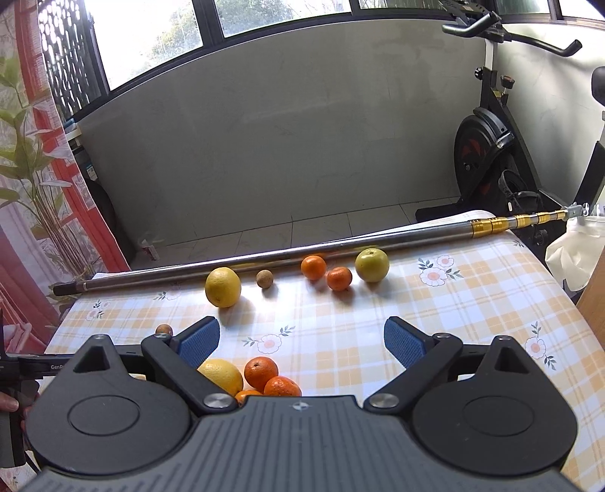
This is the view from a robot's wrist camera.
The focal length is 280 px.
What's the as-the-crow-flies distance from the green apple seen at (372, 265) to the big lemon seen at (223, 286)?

20.6 cm.

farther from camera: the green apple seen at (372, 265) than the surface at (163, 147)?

Nope.

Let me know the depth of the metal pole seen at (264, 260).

45.6 cm.

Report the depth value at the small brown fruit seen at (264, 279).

42.0 cm.

